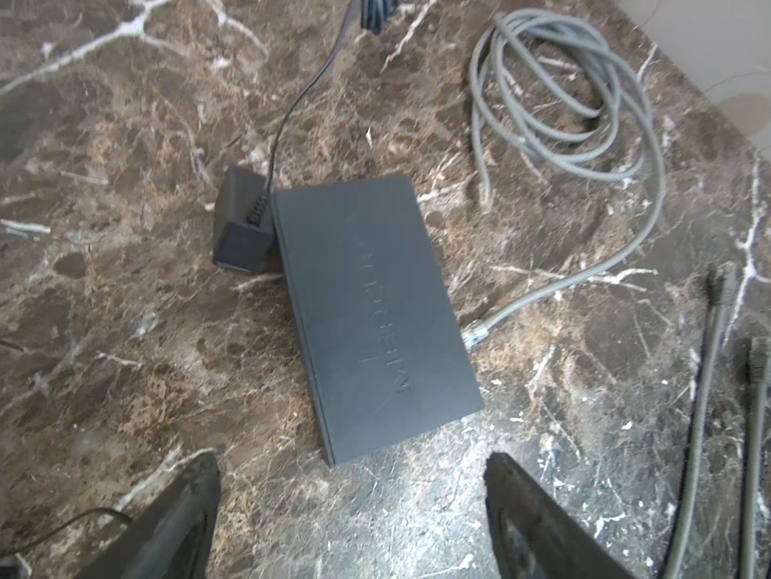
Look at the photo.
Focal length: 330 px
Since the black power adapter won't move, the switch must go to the left in the image to meet it.
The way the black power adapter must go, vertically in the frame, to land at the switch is down.
